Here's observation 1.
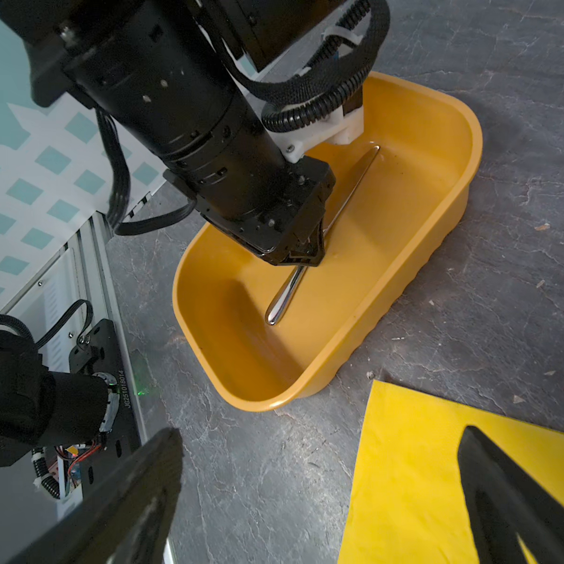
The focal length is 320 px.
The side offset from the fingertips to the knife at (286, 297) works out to twenty-seven millimetres left.
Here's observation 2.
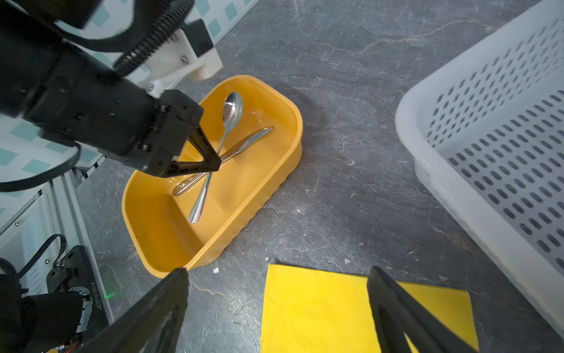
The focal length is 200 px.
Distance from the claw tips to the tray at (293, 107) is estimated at one hundred ninety-one millimetres.
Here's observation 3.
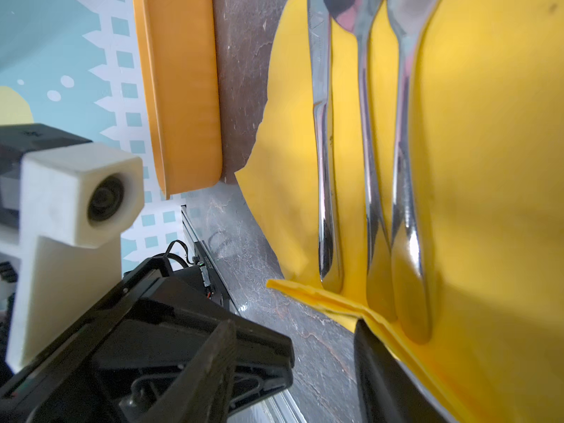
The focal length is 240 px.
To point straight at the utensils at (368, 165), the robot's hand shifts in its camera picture up.
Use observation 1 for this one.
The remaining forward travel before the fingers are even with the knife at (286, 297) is one hundred eighty-eight millimetres.
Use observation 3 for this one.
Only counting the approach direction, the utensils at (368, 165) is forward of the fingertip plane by thirty-six millimetres.
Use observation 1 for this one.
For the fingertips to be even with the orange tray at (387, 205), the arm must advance two hundred eleven millimetres.
